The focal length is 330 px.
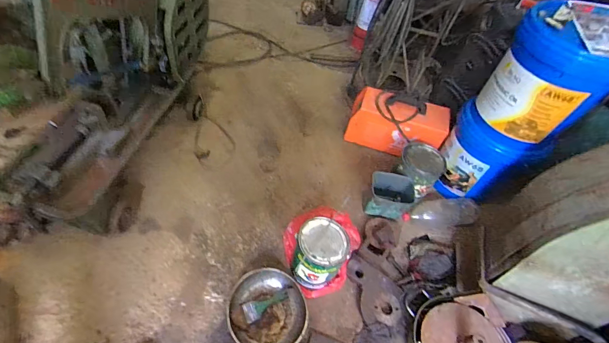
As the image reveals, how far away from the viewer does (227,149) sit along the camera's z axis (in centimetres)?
159.6

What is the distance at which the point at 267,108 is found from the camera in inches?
70.80

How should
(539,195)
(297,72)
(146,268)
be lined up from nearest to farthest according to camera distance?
(539,195) < (146,268) < (297,72)

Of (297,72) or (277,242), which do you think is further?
(297,72)

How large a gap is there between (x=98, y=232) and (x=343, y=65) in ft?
5.407

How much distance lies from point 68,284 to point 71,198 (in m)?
0.333

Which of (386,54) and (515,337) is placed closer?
(515,337)

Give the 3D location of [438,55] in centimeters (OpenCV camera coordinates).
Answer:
(74.7, -66.0, 192.8)

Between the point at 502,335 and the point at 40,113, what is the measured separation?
81.84 inches

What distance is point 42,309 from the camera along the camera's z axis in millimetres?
1039

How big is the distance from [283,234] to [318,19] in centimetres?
176.8

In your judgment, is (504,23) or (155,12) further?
(504,23)

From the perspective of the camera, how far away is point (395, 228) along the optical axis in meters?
1.362

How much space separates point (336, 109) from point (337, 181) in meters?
0.489

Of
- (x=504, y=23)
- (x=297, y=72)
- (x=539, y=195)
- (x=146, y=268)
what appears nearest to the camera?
(x=539, y=195)

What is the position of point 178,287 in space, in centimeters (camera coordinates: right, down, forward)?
(-43.7, 39.5, 113.3)

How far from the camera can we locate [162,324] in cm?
106.5

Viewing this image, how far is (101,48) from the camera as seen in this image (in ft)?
3.644

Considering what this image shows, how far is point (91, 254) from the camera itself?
3.714ft

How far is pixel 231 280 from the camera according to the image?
1171 mm

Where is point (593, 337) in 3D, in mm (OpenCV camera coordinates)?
(749, 431, 976)

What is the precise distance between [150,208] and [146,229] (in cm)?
9.4

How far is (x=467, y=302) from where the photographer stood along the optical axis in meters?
1.107
